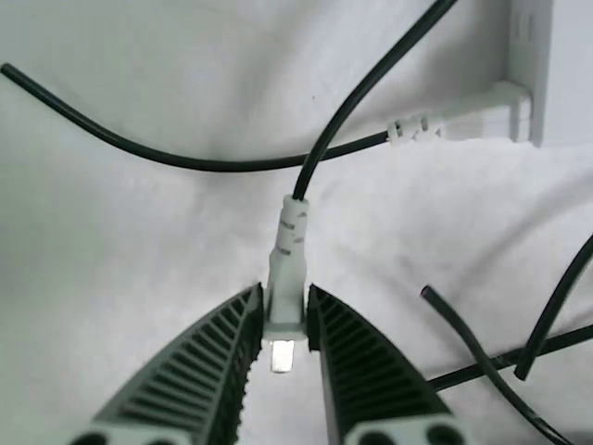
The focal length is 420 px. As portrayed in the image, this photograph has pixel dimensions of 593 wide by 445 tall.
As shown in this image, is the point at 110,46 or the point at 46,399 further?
the point at 46,399

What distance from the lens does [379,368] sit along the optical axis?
0.298 ft

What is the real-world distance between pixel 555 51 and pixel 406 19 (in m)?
0.04

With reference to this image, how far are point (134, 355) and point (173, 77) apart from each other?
11.4cm

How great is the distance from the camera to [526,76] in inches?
4.09

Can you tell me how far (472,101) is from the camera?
116 mm

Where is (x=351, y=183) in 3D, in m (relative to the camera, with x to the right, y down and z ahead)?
(0.020, -0.011, 0.132)

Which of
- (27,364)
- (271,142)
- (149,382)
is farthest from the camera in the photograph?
(27,364)

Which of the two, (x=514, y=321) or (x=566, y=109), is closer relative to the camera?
(x=566, y=109)

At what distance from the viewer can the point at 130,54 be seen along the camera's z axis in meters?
0.12

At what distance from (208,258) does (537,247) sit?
4.44 inches

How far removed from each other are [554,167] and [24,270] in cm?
18.1

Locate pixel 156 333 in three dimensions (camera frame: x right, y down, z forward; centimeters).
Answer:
(-5.3, 4.5, 16.6)

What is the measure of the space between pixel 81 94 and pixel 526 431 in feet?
0.74

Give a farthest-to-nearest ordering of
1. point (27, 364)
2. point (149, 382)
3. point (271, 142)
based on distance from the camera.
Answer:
1. point (27, 364)
2. point (271, 142)
3. point (149, 382)

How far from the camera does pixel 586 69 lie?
93 millimetres

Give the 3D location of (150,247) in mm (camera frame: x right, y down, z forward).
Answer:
(-48, 10, 146)

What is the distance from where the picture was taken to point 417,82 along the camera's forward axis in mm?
117

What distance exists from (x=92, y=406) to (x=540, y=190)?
0.20 metres

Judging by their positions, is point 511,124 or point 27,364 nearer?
point 511,124

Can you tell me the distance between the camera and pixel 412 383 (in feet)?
0.28

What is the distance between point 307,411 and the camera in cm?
18.8

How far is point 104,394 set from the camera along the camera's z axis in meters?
0.18
